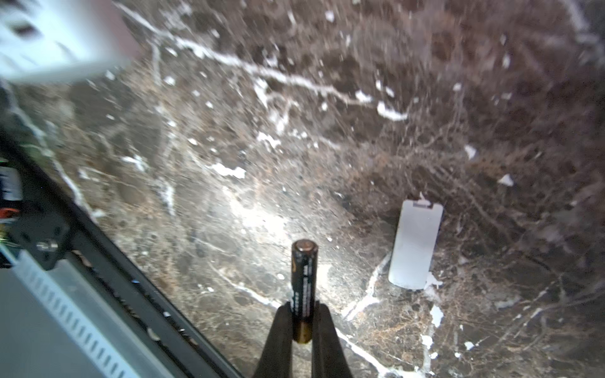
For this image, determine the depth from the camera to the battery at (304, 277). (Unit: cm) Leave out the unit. 7.9
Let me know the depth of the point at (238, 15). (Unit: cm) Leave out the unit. 17.1
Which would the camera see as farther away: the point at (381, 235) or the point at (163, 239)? point at (163, 239)
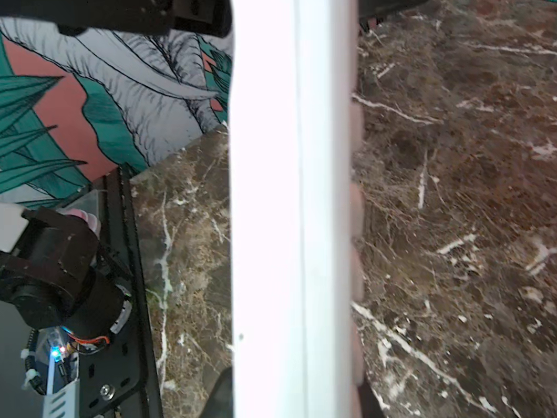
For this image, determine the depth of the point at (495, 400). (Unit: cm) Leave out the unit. 26.4
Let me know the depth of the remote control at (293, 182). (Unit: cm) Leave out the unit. 5.1
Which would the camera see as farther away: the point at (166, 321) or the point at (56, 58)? point at (56, 58)
